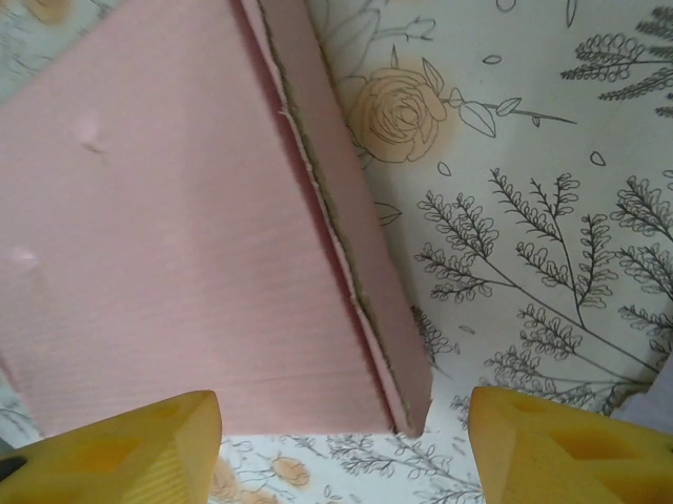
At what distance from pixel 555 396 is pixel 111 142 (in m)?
0.15

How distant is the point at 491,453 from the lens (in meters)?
0.08

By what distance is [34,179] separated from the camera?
140 millimetres

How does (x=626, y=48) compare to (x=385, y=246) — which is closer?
(x=626, y=48)

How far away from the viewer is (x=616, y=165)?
0.10 meters

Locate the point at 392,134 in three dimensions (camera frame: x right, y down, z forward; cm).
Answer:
(1.5, -3.4, 11.9)

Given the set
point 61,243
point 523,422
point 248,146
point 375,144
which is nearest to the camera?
point 523,422

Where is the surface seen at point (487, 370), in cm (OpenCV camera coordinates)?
(4.7, 3.8, 13.1)

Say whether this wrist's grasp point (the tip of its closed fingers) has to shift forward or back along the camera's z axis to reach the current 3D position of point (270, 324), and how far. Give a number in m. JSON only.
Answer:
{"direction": "forward", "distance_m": 0.024}

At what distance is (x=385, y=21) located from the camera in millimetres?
110

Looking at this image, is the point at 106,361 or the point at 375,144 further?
the point at 106,361

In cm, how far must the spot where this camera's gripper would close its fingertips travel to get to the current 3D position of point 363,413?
2.4

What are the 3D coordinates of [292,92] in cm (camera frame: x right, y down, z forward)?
(-1.1, -3.7, 9.4)

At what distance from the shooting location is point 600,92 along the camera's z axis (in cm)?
9.6

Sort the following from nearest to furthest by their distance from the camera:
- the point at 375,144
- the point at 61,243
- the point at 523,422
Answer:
the point at 523,422
the point at 375,144
the point at 61,243

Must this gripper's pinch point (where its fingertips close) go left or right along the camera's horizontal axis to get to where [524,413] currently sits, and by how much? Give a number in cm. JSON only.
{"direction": "right", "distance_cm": 3.3}

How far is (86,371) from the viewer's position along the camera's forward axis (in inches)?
6.56

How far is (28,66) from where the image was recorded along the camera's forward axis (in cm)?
17.1

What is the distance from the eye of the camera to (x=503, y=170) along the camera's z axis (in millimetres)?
110

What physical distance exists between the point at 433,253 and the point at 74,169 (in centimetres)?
11.7

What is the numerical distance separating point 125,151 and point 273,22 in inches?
2.28

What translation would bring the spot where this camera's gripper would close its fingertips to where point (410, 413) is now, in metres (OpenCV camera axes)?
(0.018, 0.008, 0.016)

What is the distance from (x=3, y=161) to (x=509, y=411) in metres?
0.18

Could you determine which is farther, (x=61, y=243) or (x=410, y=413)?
(x=61, y=243)

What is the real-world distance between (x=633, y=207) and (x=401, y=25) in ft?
0.25

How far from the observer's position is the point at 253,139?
3.93 inches

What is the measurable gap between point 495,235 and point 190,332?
0.324ft
